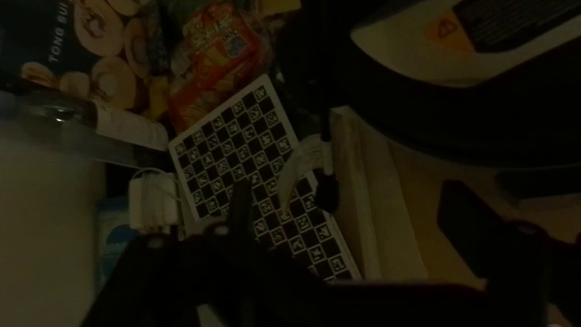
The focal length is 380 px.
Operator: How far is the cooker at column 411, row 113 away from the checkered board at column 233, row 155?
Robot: 14 in
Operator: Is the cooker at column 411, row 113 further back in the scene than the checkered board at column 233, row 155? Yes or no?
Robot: no
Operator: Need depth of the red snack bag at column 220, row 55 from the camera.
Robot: 22 in
